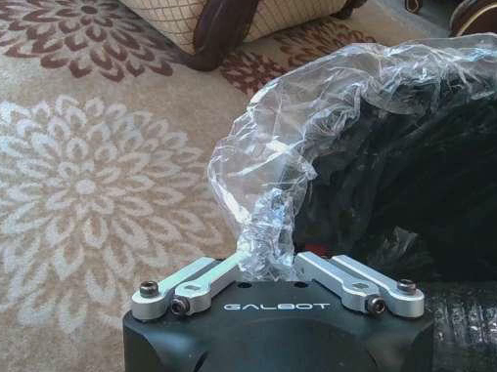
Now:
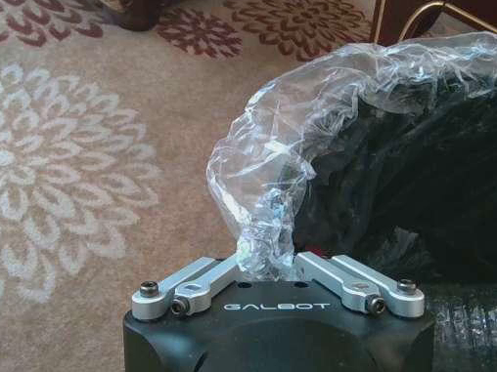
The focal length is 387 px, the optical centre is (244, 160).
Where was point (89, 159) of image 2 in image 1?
[160, 194]
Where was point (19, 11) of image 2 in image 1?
[100, 47]
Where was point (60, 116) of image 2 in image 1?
[135, 150]
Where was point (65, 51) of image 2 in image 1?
[139, 87]
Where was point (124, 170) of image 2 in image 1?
[191, 207]
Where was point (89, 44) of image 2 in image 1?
[161, 82]
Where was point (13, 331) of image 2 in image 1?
[94, 354]
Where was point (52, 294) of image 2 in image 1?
hidden
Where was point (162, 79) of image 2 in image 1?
[225, 120]
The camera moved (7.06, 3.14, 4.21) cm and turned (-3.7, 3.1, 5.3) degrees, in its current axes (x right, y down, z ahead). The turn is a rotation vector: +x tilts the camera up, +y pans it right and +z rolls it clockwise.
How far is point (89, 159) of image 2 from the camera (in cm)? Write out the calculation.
In image 1: (160, 194)
Lens distortion: small
Without the rotation = (160, 194) rotated by (3.7, -3.1, -5.3) degrees = (141, 178)
Parallax in x = 141 - 89 = 52 px
Pixels from centre = 141 - 244 = -103 px
Depth = (focal length * move right - pixels from centre * move ahead) / parallax = (387 * 7.06 - (-103) * 4.21) / 52 = (2732.22 - (-433.63)) / 52 = 3165.85 / 52 = 60.9 cm
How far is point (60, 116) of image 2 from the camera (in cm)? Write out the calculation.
In image 1: (135, 150)
Lens distortion: small
Without the rotation = (135, 150) rotated by (3.7, -3.1, -5.3) degrees = (110, 136)
Parallax in x = 110 - 60 = 50 px
Pixels from centre = 110 - 244 = -134 px
Depth = (focal length * move right - pixels from centre * move ahead) / parallax = (387 * 7.06 - (-134) * 4.21) / 50 = (2732.22 - (-564.14)) / 50 = 3296.36 / 50 = 65.9 cm
